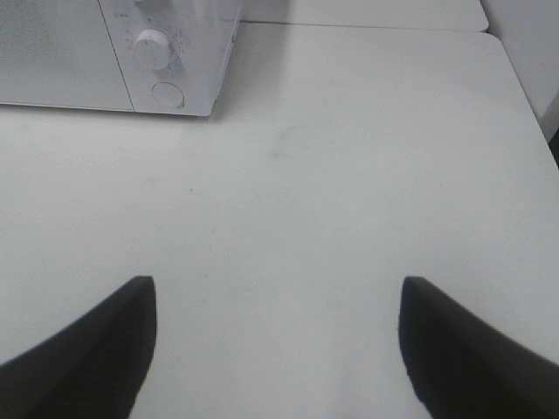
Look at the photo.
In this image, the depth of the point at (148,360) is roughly 11.0 cm.
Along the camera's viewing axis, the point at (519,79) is 60.2 cm out.
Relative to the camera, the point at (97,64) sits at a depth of 47.7 cm.
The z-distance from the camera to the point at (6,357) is 35.6 cm.
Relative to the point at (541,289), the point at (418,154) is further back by 11.0 cm.
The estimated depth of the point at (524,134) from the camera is 52.7 cm.
